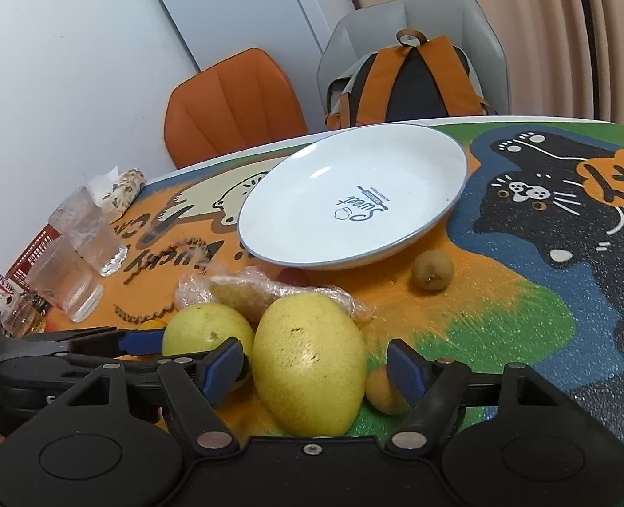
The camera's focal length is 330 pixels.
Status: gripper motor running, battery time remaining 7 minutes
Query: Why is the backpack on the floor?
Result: The backpack isn't on the floor; it is on a grey chair.
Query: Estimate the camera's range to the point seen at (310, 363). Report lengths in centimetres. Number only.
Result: 14.2
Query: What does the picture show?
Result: A black gripper is reaching toward yellow-green fruit on a colorful table, with a dish, small brown round fruits, clear cups and chairs around.
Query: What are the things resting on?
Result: They are on a table with a colorful cartoon cat design.
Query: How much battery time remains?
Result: There are 7 minutes of battery time remaining.
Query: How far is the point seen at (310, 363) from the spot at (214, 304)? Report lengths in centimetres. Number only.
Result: 8.1
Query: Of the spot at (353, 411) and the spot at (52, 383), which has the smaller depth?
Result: spot at (52, 383)
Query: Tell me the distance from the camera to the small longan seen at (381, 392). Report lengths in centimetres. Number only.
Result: 15.1
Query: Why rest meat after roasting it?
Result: Resting lets the juices settle so the meat stays moist when cut.
